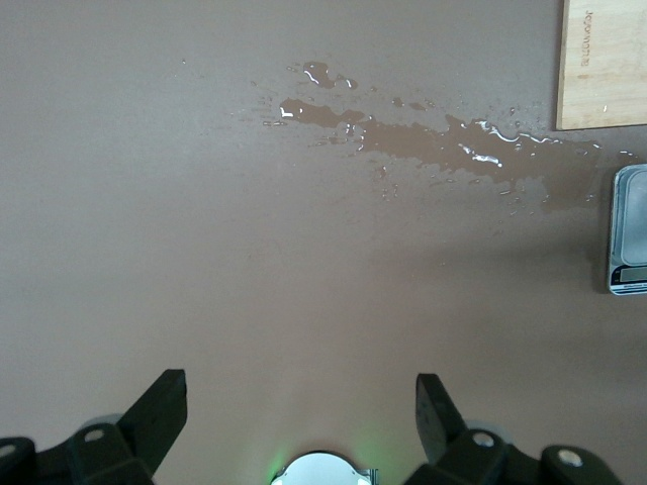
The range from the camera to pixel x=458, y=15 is 549 millimetres.
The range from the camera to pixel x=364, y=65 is 568 millimetres.
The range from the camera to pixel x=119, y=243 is 641 millimetres.
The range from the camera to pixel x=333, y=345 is 673 millimetres.
